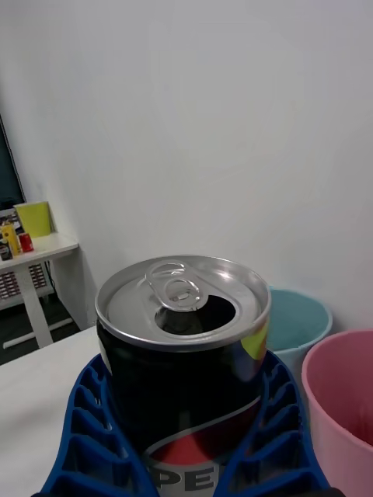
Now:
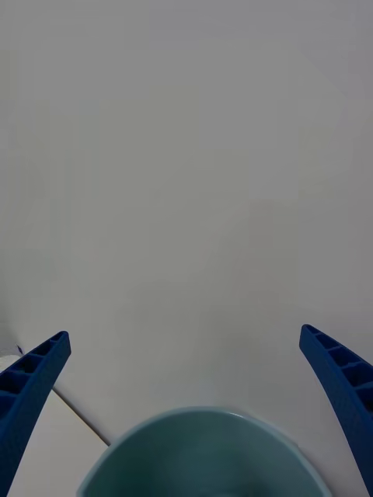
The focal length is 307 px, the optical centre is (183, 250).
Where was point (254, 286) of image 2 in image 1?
[289, 212]
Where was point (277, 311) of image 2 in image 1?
[300, 222]
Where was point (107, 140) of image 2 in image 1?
[212, 149]
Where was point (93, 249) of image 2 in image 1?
[203, 214]
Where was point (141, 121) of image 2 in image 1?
[230, 137]
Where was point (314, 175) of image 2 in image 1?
[308, 152]
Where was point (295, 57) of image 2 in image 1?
[295, 103]
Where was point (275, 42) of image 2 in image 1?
[287, 97]
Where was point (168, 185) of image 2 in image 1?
[244, 168]
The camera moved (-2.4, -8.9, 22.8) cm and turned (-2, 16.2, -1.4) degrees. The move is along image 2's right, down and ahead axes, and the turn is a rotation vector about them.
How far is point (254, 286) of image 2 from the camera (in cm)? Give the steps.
In image 1: (289, 212)
Lens distortion: small
With the camera's turn undone = (289, 212) rotated by (2, -16.2, 1.4) degrees = (200, 205)
Shift in y = 205 - 286 = -81 px
Pixels from centre = 205 - 250 = -45 px
Depth = (focal length × move down - pixels from centre × move ahead) / shift = (307 × (-8.9) - (-45) × 22.8) / (-81) = (-2732.3 - (-1026)) / (-81) = -1706.3 / (-81) = 21.1 cm
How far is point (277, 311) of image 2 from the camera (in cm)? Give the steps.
In image 1: (300, 222)
Lens distortion: small
With the camera's turn undone = (300, 222) rotated by (2, -16.2, 1.4) degrees = (209, 215)
Shift in y = 215 - 311 = -96 px
Pixels from centre = 215 - 250 = -35 px
Depth = (focal length × move down - pixels from centre × move ahead) / shift = (307 × (-8.9) - (-35) × 22.8) / (-96) = (-2732.3 - (-798)) / (-96) = -1934.3 / (-96) = 20.1 cm
